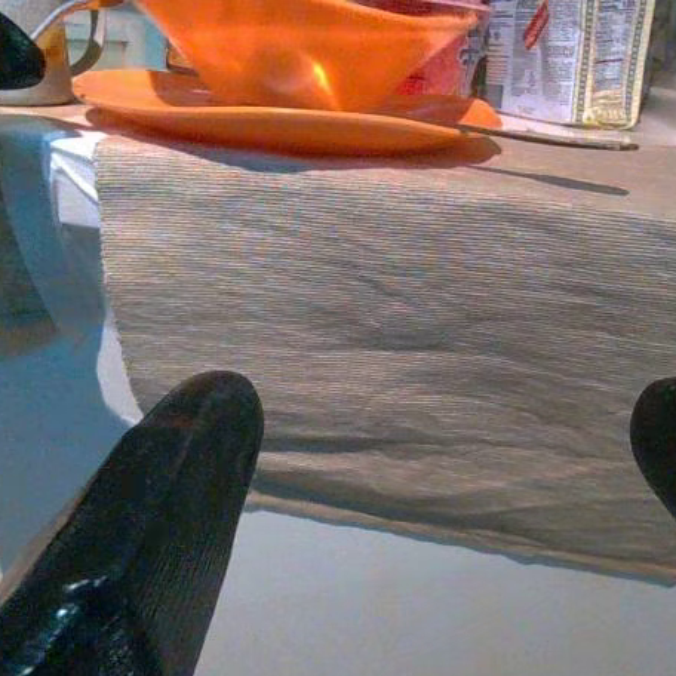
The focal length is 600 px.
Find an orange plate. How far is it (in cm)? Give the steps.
Position in the image: (414, 129)
Edges: (80, 99), (461, 132)
Apparent span = sqrt((461 - 80)^2 + (132 - 99)^2) = 382 px
Actual span: about 17.4 cm
Distance = focal length * actual span / apparent span = 600 * 17.4 / 382 = 27.3 cm
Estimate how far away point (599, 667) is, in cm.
36.8
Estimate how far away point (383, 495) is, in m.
0.315
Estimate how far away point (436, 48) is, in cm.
32.2
